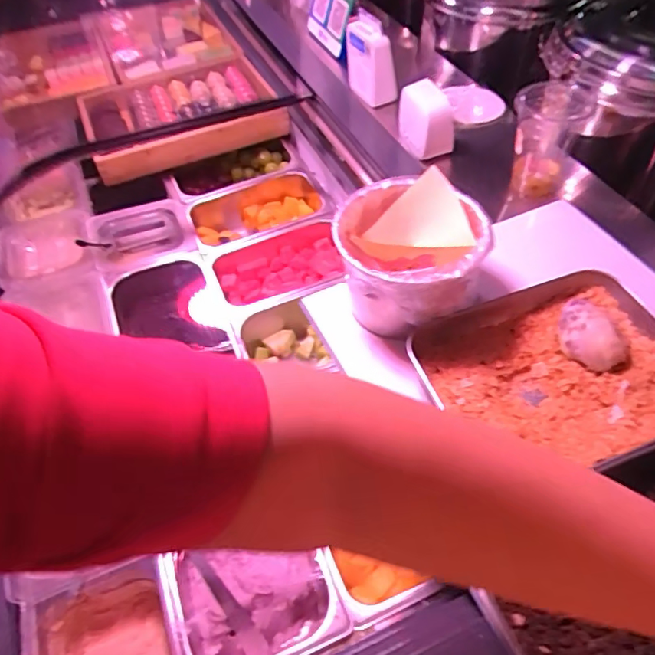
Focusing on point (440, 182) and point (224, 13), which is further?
point (224, 13)

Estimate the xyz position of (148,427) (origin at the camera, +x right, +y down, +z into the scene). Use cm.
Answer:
(-7.0, 3.9, 20.7)

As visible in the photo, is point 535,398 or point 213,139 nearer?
point 535,398

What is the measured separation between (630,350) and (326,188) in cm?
68.2

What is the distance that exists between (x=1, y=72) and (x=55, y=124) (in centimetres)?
26.0

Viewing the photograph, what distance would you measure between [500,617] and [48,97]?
1268 mm

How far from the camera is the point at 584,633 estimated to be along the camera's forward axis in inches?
15.14

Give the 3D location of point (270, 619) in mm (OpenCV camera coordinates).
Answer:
(-68, 346, 616)

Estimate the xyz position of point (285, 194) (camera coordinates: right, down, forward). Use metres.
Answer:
(-0.086, -0.270, 1.081)

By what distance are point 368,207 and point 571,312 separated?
250mm

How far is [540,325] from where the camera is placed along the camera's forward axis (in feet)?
1.916

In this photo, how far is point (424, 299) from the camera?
0.517 m

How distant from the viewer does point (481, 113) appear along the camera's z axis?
36.90 inches

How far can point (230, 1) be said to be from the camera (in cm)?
128.0

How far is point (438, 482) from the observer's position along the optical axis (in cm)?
23.5

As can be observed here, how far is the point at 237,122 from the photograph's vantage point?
103.3 cm

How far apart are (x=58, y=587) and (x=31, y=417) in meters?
0.520

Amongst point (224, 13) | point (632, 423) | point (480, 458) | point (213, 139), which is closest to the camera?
point (480, 458)

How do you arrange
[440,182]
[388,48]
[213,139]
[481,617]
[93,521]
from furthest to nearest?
[213,139], [388,48], [440,182], [481,617], [93,521]

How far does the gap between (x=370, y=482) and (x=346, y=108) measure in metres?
0.928

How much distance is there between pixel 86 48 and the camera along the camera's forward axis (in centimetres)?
132.9

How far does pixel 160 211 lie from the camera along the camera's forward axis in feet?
3.213

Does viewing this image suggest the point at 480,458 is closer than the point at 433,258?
Yes
